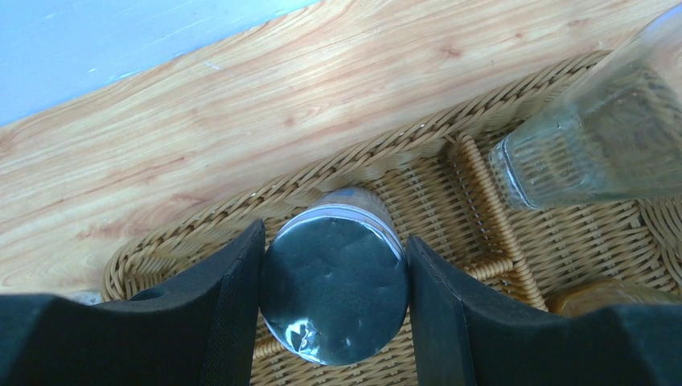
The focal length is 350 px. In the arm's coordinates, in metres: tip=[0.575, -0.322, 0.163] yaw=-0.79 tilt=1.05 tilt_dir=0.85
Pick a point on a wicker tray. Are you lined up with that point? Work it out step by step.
Wicker tray: at (432, 161)
Where the gripper would land, going straight down: (345, 239)
Error right in the picture ~ 0.052 m
Error up in the picture ~ 0.068 m
Picture right, in the arm's axes = (cos(yaw), sin(yaw)) = (cos(-0.79), sin(-0.79)) = (0.704, -0.710)
Picture up, in the arm's axes = (-sin(yaw), cos(yaw)) = (0.710, 0.704)
Move = error right * picture right + error up * picture up = 0.052 * (0.704, -0.710) + 0.068 * (0.710, 0.704) = (0.085, 0.011) m
Goal = tip + move = (0.575, -0.322) + (0.085, 0.011) = (0.660, -0.311) m
Distance to move = sqrt(0.085**2 + 0.011**2) = 0.086 m
Lined up (within 0.02 m)? 0.086 >= 0.02, so no
